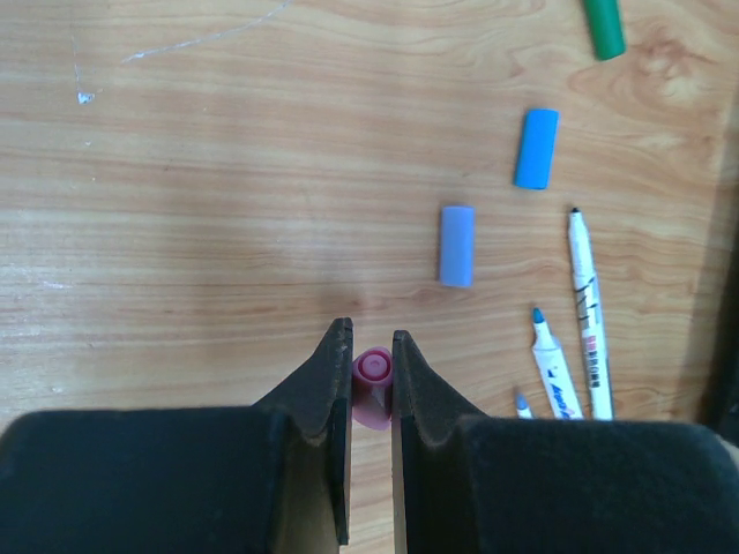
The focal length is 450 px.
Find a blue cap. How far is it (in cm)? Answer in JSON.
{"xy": [536, 148], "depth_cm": 17.8}
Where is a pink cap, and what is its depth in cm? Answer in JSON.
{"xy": [372, 392], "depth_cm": 12.2}
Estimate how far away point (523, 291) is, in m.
0.200
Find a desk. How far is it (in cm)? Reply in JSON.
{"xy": [173, 173], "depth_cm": 13.4}
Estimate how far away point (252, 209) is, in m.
0.145
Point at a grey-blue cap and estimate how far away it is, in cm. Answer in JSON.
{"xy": [457, 245], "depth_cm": 17.1}
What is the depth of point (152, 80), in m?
0.127
